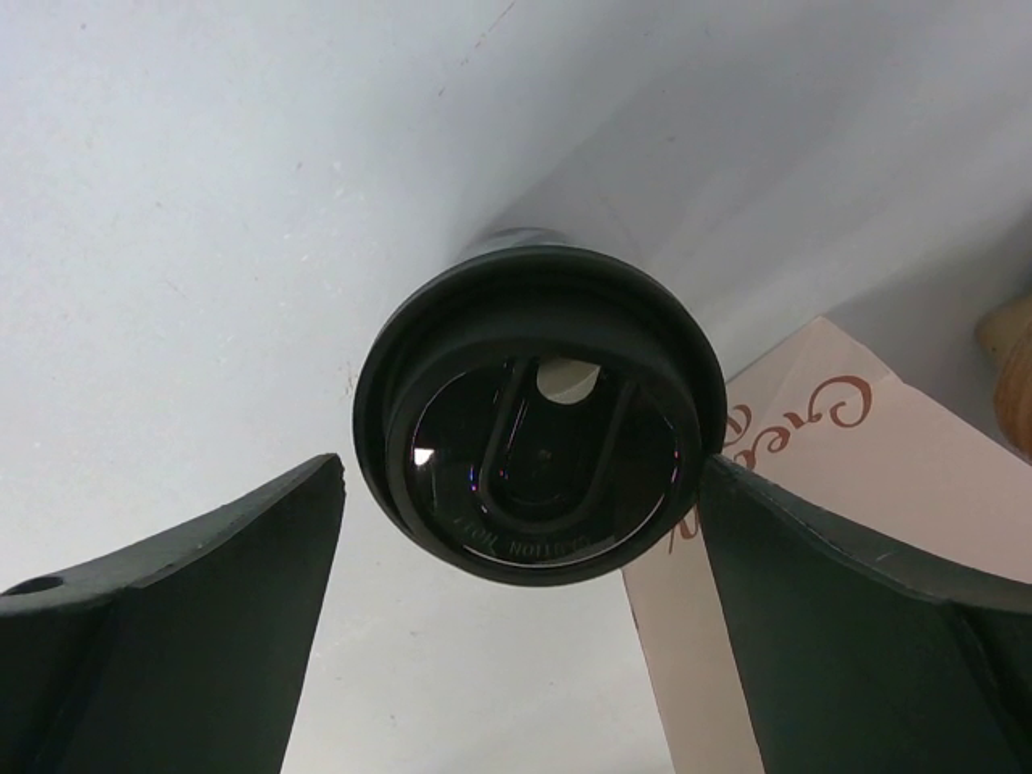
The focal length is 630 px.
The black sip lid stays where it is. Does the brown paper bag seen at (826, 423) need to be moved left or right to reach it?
left

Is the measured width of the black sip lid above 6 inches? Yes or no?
No

